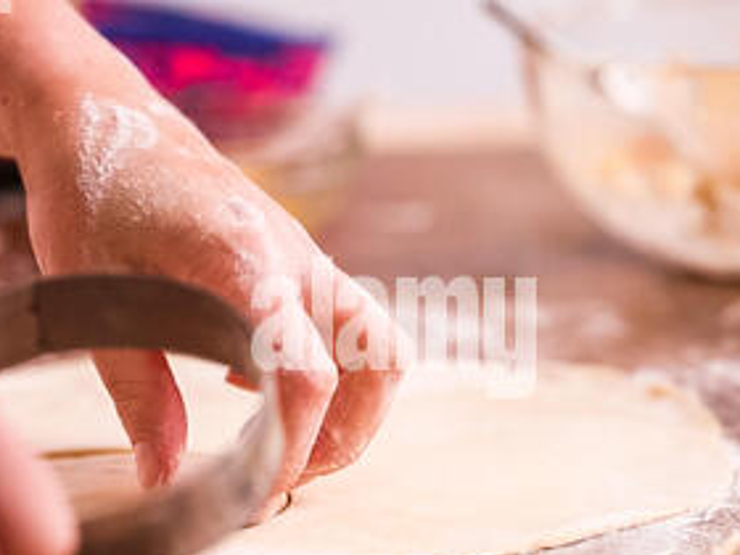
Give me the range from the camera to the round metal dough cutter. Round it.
26 inches or so.
